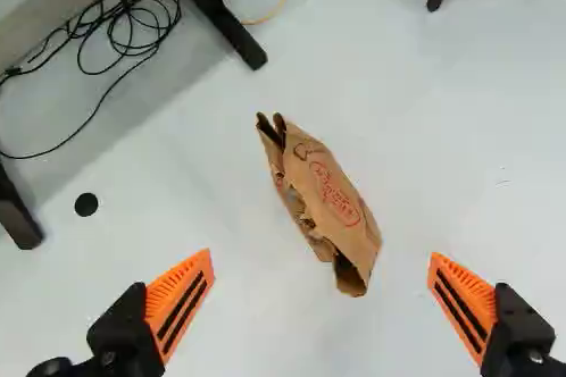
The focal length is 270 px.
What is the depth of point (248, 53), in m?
0.854
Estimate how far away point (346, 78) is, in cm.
87.0
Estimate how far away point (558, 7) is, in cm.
90.0
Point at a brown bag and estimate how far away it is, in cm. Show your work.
Location: (325, 204)
Edges: (275, 126), (370, 275)
Size in the image = √((370 − 275)² + (275 − 126)²) = 177 px
Actual size ≈ 33.1 cm
Depth = focal length × actual size / size in the image = 270 × 33.1 / 177 = 50.5 cm
